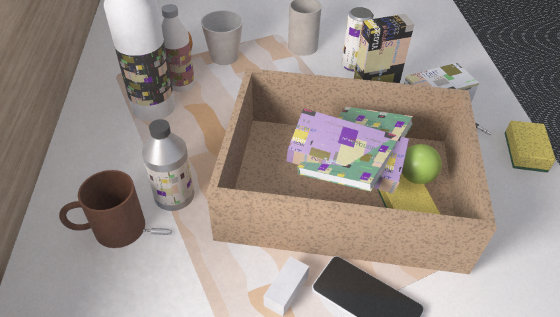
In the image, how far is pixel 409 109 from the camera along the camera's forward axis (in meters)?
0.888

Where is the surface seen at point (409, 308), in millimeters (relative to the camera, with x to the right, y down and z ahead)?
(184, 214, 687)

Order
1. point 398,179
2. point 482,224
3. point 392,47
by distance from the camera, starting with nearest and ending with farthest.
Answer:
point 482,224 → point 398,179 → point 392,47

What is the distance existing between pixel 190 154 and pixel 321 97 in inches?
10.49

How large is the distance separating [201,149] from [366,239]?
365mm

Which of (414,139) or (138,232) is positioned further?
(414,139)

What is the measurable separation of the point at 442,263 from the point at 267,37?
0.692 meters

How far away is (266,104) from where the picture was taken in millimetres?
926

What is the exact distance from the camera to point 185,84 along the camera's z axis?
1014 mm

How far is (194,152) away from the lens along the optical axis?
902mm

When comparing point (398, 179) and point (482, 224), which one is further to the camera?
point (398, 179)

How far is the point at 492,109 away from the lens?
100.7 cm

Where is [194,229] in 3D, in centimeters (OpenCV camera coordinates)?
(-13.9, 11.5, 78.4)

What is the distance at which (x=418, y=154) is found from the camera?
2.541 feet

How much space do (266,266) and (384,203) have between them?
0.232 m

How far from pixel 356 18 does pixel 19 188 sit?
0.705 metres

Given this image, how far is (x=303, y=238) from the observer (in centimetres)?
73.0

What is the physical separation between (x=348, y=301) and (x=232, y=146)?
29.4 centimetres

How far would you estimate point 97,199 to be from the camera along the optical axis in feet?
2.517

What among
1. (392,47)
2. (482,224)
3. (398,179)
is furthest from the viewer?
(392,47)

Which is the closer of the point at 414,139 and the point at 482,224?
the point at 482,224

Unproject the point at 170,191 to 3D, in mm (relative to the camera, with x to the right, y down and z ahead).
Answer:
(-175, 53, 773)

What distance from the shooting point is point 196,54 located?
44.09 inches
